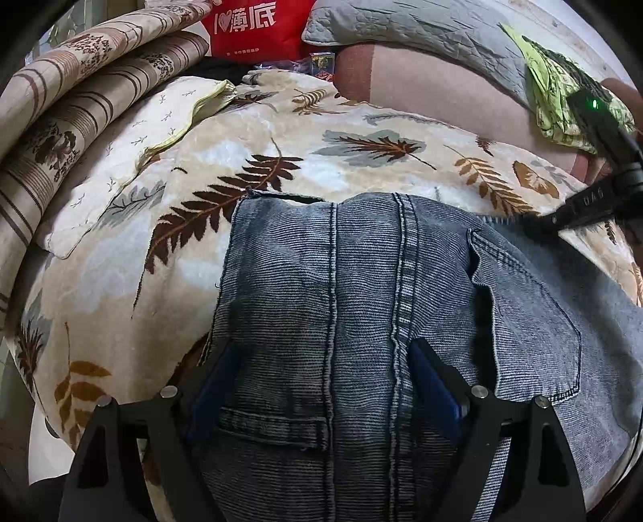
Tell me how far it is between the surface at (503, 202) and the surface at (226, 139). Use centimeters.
32.4

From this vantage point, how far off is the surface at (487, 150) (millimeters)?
332

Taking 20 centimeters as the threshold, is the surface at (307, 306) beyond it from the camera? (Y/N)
N

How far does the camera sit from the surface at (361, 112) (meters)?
0.375

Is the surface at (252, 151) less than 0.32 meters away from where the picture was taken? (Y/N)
Y

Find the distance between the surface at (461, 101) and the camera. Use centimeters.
39.9

